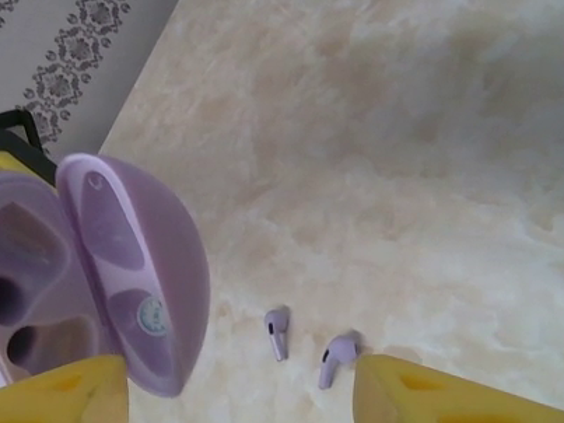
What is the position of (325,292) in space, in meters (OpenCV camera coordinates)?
(0.027, 0.051, 0.359)

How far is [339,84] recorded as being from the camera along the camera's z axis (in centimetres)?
43.5

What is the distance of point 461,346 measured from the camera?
28.7 centimetres

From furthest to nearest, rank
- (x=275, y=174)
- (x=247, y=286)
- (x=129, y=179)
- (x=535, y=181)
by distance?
(x=275, y=174)
(x=247, y=286)
(x=535, y=181)
(x=129, y=179)

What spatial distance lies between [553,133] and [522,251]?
6.7 cm

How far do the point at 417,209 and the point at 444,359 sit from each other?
9.0 centimetres

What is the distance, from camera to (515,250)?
28.9 centimetres

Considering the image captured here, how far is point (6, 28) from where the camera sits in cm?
66.6

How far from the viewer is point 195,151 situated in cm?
53.9

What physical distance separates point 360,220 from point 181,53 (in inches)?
15.74

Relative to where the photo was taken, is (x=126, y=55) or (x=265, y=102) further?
(x=126, y=55)

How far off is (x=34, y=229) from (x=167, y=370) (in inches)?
1.39

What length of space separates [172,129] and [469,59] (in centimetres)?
33.5

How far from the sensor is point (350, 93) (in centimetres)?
42.1

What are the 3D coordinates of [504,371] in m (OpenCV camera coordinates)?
(0.103, 0.074, 0.268)

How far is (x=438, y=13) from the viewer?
39.4cm

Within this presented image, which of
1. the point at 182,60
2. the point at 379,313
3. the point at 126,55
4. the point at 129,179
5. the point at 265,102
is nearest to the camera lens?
the point at 129,179

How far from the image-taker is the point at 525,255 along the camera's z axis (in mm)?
285

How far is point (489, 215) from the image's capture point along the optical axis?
306mm

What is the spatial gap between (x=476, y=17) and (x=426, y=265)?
174 millimetres

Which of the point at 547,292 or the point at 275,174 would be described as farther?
the point at 275,174

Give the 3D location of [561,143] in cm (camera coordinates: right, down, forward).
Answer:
(14.5, -3.6, 29.5)

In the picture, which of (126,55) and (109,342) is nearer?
(109,342)
